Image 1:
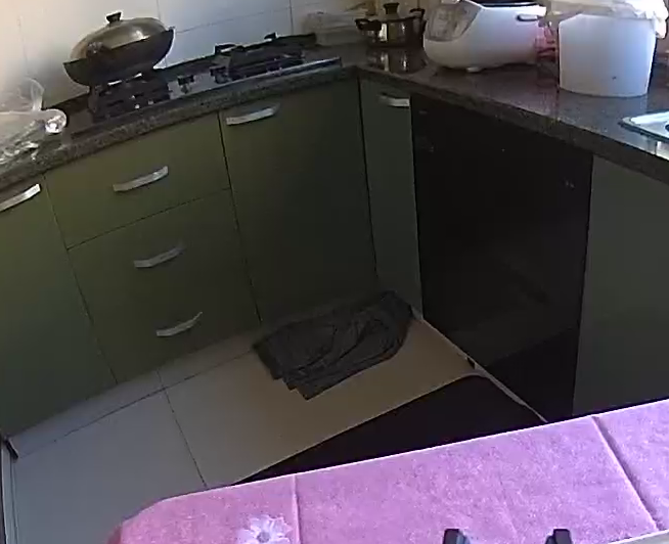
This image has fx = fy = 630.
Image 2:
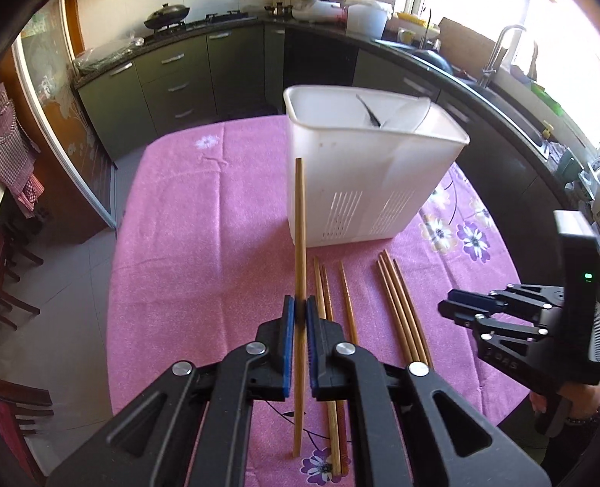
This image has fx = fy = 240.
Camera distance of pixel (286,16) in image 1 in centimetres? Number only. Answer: 209
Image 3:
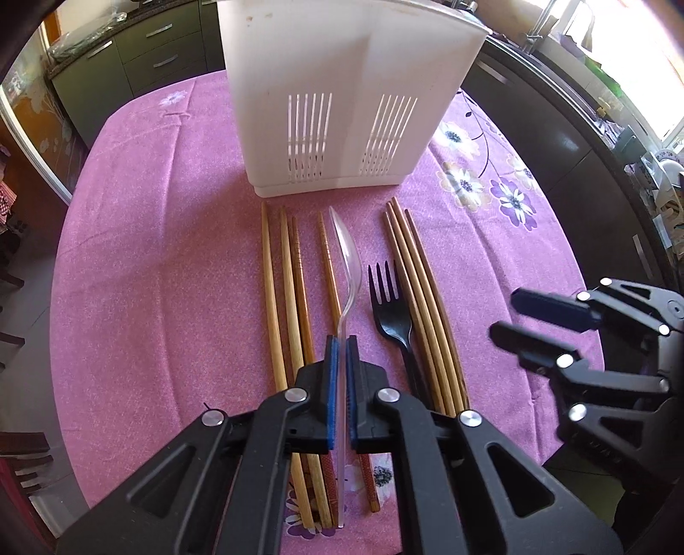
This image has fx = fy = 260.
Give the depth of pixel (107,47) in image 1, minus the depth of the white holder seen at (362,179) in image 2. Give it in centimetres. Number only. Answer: 137
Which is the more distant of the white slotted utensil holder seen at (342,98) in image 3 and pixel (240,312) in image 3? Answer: pixel (240,312) in image 3
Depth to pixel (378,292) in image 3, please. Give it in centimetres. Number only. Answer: 18
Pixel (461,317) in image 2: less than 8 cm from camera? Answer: no
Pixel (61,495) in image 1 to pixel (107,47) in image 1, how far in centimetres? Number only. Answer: 117
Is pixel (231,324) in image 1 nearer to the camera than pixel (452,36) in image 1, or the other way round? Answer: pixel (452,36) in image 1
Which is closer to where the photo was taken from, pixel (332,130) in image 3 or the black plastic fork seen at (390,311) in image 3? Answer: pixel (332,130) in image 3
